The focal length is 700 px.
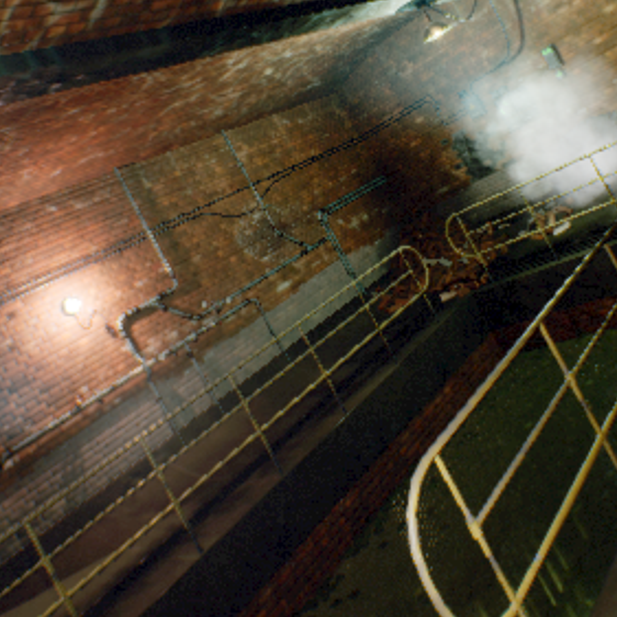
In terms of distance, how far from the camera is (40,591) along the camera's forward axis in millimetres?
8564

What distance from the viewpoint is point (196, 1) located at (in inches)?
219

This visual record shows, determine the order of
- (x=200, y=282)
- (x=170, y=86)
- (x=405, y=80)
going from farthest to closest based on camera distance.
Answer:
(x=405, y=80)
(x=200, y=282)
(x=170, y=86)

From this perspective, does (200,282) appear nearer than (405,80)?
Yes

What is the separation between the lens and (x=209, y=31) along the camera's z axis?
19.5 ft

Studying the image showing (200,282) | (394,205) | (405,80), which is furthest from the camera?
(394,205)

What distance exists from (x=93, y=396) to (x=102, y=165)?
10.5 ft

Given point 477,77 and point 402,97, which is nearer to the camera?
point 477,77

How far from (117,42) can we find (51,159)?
417 centimetres

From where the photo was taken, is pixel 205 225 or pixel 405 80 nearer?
pixel 205 225

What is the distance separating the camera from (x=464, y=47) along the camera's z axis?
39.7 ft

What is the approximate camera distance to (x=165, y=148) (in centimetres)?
1118

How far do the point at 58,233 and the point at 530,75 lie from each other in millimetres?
8086

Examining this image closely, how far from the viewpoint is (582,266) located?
4.56 meters

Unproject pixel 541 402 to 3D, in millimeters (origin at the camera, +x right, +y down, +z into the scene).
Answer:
(3881, 1454, 11910)

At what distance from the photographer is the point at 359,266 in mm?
13536

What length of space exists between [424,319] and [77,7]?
827 centimetres

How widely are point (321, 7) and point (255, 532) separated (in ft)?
18.5

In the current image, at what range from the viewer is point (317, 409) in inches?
402

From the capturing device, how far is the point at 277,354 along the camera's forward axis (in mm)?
11853

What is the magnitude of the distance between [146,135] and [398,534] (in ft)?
21.1

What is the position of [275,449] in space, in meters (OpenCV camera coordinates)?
(-0.38, 1.68, 9.64)

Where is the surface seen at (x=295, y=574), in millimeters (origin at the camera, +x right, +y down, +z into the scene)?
(-97, 2770, 8477)
